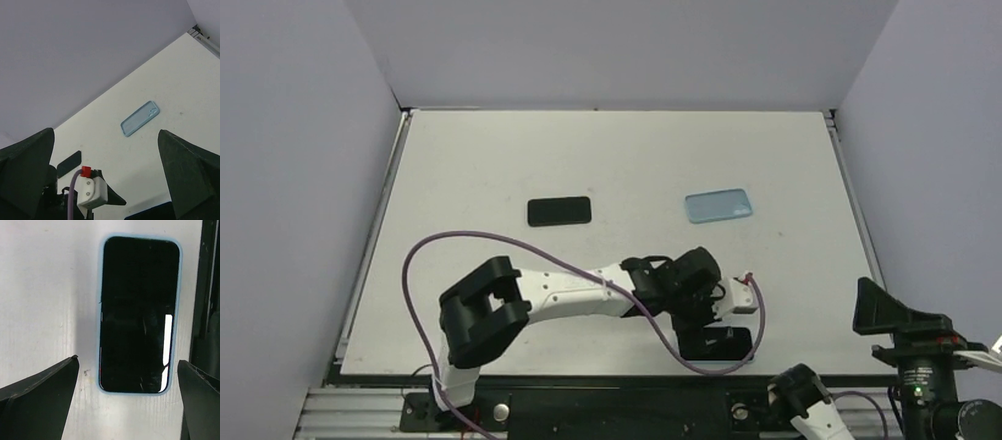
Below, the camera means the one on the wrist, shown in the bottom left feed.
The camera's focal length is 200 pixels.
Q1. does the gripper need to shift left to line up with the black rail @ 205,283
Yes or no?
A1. No

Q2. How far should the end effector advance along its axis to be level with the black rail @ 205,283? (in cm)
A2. 9.3

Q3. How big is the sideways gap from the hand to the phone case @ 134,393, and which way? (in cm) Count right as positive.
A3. +0.6

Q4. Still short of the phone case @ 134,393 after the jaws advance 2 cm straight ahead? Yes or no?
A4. No

